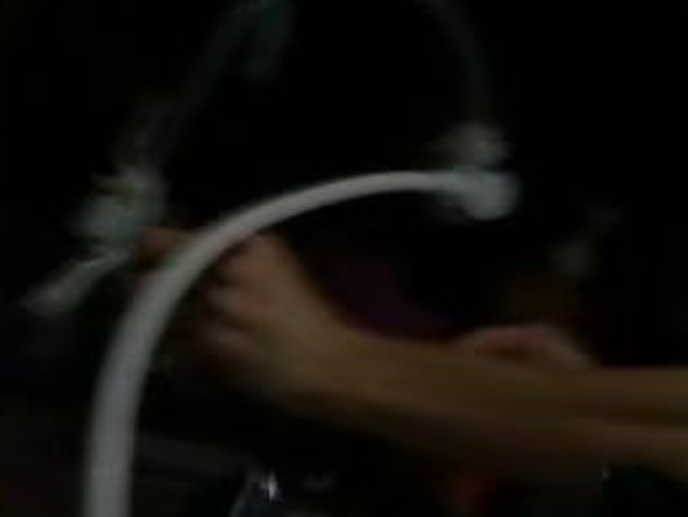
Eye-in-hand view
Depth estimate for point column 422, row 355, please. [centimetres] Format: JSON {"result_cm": 55.4}
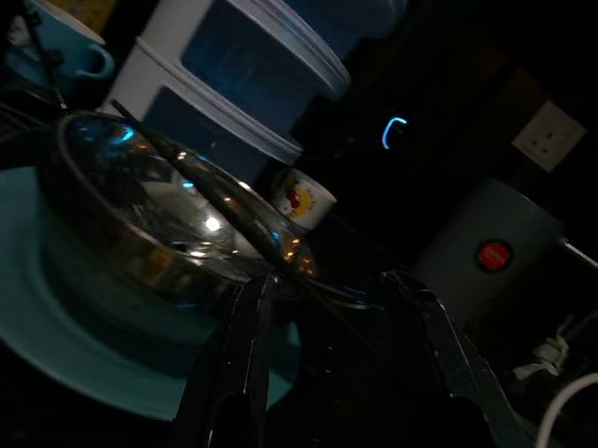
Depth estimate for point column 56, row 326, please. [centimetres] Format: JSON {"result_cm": 16.1}
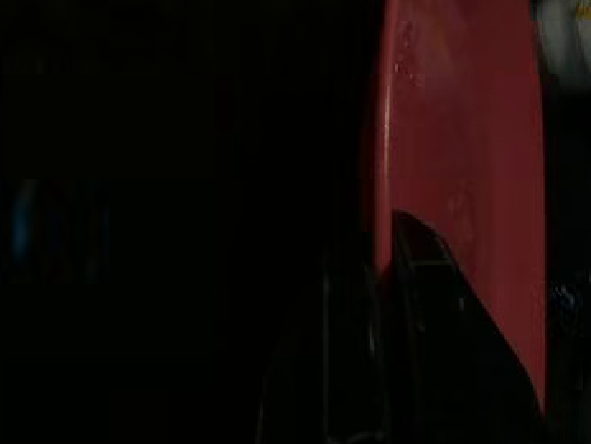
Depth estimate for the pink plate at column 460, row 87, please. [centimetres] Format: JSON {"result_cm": 20.0}
